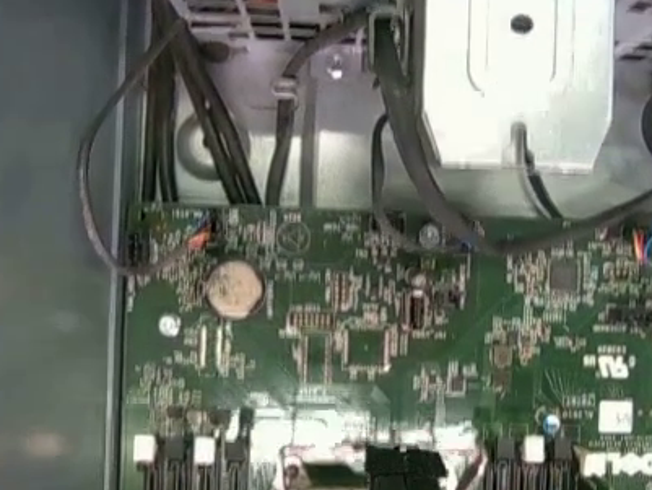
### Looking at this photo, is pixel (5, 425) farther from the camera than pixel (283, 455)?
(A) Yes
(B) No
(B) No

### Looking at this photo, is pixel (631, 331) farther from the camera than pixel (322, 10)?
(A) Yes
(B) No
(A) Yes

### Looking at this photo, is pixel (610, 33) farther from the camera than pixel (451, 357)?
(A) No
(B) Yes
(A) No

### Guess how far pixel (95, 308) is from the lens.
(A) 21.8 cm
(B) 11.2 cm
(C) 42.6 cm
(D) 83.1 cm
(A) 21.8 cm

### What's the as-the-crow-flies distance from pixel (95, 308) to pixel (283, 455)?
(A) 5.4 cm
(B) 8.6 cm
(B) 8.6 cm

